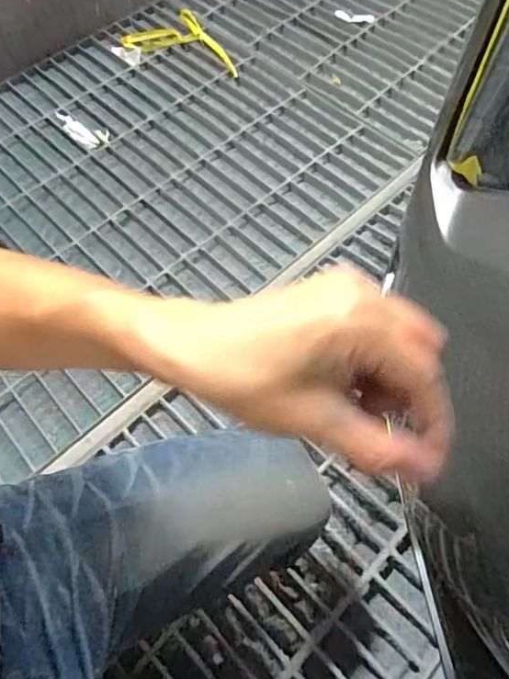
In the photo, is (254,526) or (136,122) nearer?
(254,526)

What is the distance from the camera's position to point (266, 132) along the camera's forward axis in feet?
4.180

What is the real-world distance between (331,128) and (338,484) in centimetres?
84.3

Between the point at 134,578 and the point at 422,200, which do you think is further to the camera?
the point at 134,578

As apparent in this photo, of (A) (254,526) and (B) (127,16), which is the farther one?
(B) (127,16)

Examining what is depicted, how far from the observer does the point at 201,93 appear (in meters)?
1.308

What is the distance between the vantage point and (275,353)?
23.2 centimetres

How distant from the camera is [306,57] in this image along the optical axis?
1368 millimetres

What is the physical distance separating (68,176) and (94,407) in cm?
56.3

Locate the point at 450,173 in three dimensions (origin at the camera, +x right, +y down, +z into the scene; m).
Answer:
(0.159, -0.136, 0.437)

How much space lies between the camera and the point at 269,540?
544 mm

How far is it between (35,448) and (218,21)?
48.87 inches

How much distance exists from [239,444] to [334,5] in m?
1.392

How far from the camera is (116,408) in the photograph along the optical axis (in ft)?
2.992

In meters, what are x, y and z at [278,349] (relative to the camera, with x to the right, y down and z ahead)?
(0.010, 0.004, 0.232)

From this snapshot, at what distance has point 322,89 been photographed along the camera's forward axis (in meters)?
1.336

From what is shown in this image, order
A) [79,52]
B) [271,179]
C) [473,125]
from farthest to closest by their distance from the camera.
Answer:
[79,52], [271,179], [473,125]

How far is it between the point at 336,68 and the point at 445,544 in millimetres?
1202

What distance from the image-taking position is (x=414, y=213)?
454 millimetres

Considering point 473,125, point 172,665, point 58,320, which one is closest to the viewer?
point 58,320

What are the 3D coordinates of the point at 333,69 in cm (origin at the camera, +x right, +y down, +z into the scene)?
(20.5, -70.3, 135.8)

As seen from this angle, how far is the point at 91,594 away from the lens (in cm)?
50.1

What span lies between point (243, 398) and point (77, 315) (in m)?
0.100
